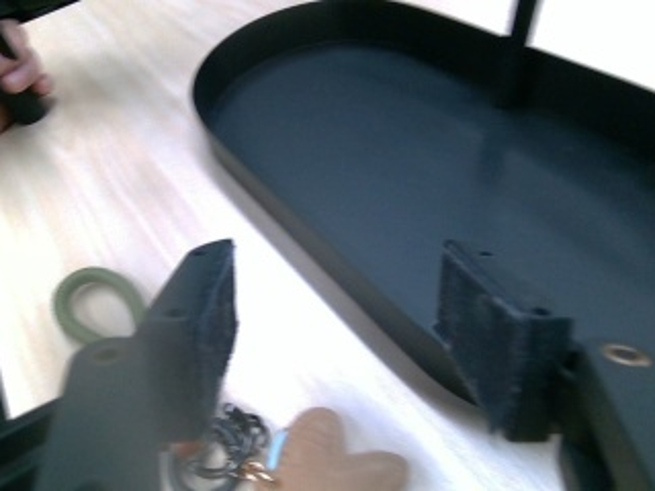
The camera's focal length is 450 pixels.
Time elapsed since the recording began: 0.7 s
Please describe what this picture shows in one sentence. Two dark gripper jaws are positioned above a pale wood-grained surface that holds a black tray with rounded corners, a green ring and a brown item beside a dark tangled cord or chain.
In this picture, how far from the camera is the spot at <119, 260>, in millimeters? ~212 millimeters
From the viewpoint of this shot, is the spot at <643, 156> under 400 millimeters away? yes
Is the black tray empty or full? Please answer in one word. Empty
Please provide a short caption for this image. Gripper beside a black tray
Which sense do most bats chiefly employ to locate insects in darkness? Most insect-eating bats use hearing, by means of echolocation.
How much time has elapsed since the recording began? 0.7 s
